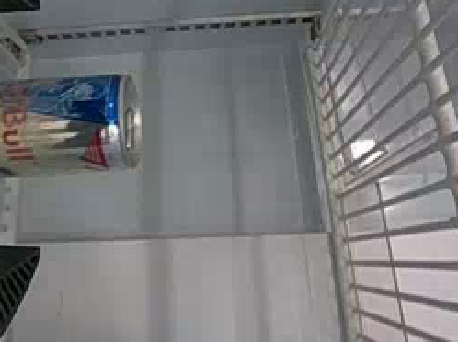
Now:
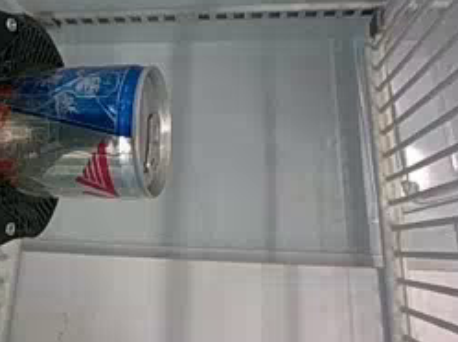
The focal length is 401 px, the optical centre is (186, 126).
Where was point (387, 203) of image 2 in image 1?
[331, 177]
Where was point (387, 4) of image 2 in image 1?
[321, 13]
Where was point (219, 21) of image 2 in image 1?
[183, 32]
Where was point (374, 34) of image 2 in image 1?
[314, 38]
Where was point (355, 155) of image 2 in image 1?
[306, 141]
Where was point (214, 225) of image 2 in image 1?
[189, 208]
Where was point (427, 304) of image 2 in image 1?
[364, 252]
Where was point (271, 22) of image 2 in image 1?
[228, 32]
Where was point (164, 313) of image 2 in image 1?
[150, 286]
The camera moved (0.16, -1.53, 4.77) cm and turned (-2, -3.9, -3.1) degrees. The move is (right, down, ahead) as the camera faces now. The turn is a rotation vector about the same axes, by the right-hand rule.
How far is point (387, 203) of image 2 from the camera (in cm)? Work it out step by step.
Same point in image 1: (331, 177)
Lens distortion: small
Corrected for the turn = (331, 177) rotated by (2, 3.9, 3.1) degrees = (359, 173)
Disparity in y = 173 - 203 = -30 px
Pixels from centre = 173 - 126 = 47 px
Depth = (focal length × move down - pixels from centre × move ahead) / disparity = (401 × (-1.53) - 47 × 4.77) / (-30) = (-613.53 - 224.19) / (-30) = -837.72 / (-30) = 27.9 cm
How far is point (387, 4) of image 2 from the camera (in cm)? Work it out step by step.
Same point in image 1: (321, 13)
Lens distortion: small
Corrected for the turn = (321, 13) rotated by (2, 3.9, 3.1) degrees = (360, 3)
Disparity in x = 360 - 387 = -27 px
Pixels from centre = 360 - 186 = 174 px
Depth = (focal length × move right - pixels from centre × move ahead) / disparity = (401 × 0.16 - 174 × 4.77) / (-27) = (64.16 - 829.98) / (-27) = -765.82 / (-27) = 28.4 cm
